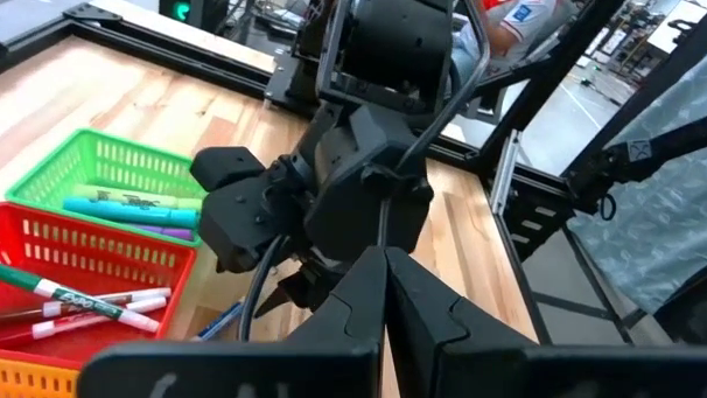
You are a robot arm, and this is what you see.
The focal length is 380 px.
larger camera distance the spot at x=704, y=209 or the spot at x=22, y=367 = The spot at x=704, y=209.
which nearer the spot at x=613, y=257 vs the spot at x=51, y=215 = The spot at x=51, y=215.
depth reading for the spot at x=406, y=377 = 0.080 meters.
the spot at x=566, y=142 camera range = 3.247 meters.
